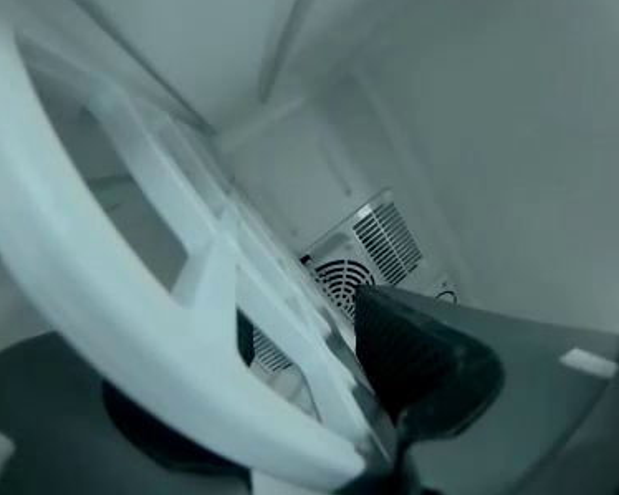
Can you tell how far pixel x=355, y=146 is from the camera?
From the lens, pixel x=355, y=146 is about 0.199 meters away.
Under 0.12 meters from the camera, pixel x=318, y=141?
no
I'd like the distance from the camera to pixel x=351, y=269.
The estimated depth of pixel x=351, y=269 from the camera is 0.226 meters.
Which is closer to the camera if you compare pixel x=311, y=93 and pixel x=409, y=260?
Depth-wise, of pixel x=311, y=93 and pixel x=409, y=260, the nearer is pixel x=311, y=93.
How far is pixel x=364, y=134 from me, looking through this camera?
From the viewpoint of this photo, pixel x=364, y=134 is 0.198 meters away.
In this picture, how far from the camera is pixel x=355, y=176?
Measured from the camera, pixel x=355, y=176 is 0.209 meters away.
